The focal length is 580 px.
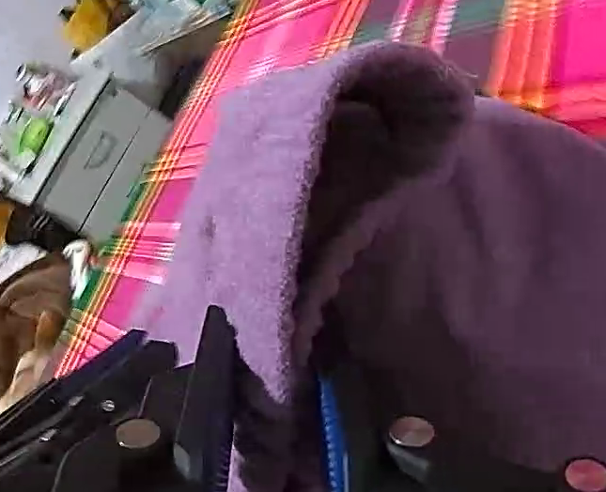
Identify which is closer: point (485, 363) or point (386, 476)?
point (386, 476)

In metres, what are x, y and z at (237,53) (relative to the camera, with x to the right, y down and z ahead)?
(-0.050, -0.147, 0.422)

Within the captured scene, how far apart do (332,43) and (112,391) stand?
22.5 centimetres

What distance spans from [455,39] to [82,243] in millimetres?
1251

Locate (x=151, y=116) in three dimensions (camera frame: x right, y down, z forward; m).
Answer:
(-0.400, -0.337, 1.466)

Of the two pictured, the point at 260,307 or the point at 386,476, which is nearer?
the point at 386,476

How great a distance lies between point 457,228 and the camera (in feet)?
0.523

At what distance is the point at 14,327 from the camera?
1115 mm

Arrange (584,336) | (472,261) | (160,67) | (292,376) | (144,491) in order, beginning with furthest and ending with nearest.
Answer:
(160,67) > (472,261) > (584,336) > (292,376) > (144,491)

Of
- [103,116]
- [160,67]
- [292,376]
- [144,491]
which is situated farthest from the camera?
[160,67]

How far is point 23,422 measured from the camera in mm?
269

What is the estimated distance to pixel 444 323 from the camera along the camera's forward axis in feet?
0.505

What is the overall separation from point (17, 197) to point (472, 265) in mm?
1451

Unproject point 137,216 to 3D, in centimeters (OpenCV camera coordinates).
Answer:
(-11.9, -2.0, 40.6)

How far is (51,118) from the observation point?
1.467 metres

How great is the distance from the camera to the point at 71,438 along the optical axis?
0.713ft

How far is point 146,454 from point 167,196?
325mm

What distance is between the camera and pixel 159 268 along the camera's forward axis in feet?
1.123

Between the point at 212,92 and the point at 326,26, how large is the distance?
114mm

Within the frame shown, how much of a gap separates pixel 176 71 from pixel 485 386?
179.0 centimetres

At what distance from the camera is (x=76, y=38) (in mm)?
1544

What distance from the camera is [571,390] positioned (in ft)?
0.425

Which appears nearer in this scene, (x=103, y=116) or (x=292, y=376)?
(x=292, y=376)
